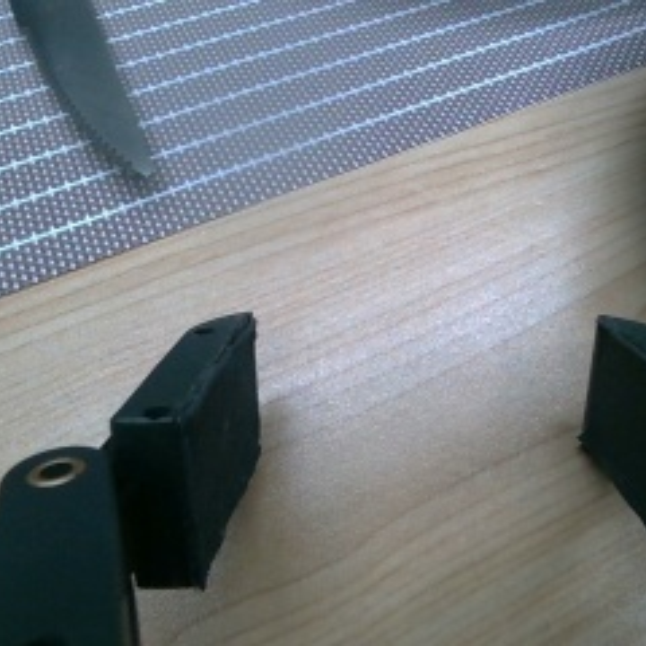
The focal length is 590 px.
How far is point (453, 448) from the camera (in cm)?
10.5
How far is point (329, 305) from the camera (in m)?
0.12
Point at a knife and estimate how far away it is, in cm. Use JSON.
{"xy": [79, 74], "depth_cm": 14.8}
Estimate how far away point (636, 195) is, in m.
0.14
